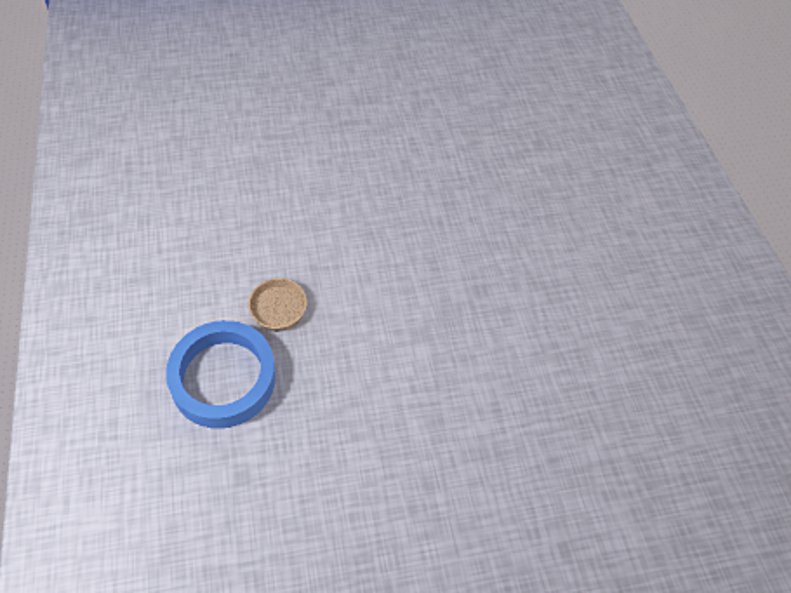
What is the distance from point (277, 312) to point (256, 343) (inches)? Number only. 2.1
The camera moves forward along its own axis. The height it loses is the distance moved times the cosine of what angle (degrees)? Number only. 32
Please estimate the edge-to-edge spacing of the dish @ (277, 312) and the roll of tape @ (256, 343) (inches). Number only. 0.4
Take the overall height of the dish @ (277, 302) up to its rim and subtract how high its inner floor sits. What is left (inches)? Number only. 0.4
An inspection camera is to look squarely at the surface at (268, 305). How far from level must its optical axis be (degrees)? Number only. 90
